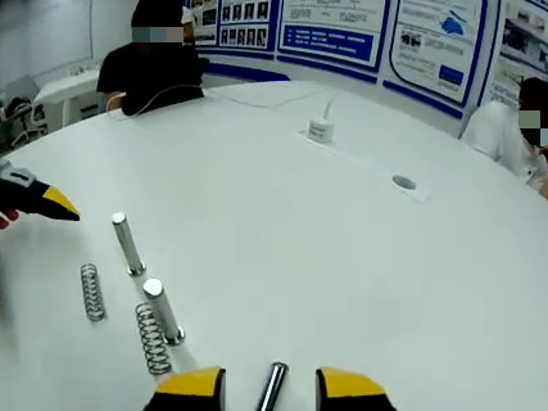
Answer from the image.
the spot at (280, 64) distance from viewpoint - 260.2 centimetres
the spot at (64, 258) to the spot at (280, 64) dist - 286.3 centimetres
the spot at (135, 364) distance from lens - 14.0 centimetres
